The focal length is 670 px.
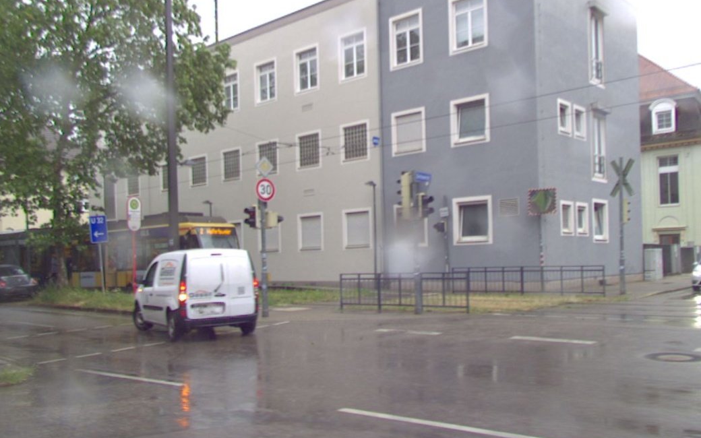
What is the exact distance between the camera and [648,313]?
14862 mm

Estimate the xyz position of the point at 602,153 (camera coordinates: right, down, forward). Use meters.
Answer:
(10.89, -2.72, 29.15)

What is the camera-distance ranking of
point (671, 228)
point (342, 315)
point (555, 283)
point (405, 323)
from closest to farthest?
1. point (405, 323)
2. point (342, 315)
3. point (555, 283)
4. point (671, 228)

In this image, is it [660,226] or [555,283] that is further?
[660,226]

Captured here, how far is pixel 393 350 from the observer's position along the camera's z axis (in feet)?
35.4

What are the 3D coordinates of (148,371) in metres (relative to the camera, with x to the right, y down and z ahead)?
(-4.49, 3.31, 14.89)

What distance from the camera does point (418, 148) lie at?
28.1 meters

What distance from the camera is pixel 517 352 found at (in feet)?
32.9

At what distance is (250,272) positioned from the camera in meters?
13.2

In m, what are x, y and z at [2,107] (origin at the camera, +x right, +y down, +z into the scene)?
(-16.65, -5.15, 32.63)

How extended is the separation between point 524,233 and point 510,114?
170 inches

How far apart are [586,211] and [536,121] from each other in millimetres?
5137

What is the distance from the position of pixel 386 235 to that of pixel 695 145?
30302 mm

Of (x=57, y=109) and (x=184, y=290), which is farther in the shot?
(x=57, y=109)

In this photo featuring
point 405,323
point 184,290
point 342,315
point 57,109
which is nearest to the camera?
point 184,290

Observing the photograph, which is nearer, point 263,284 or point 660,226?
point 263,284

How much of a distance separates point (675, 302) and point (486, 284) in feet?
28.4

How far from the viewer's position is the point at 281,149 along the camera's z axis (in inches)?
1327

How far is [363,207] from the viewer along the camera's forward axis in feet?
98.3

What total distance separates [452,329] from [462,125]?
15.8 m

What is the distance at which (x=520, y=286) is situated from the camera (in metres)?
24.7

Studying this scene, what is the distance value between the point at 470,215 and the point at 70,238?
15.2 meters

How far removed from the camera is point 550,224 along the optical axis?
81.3 ft
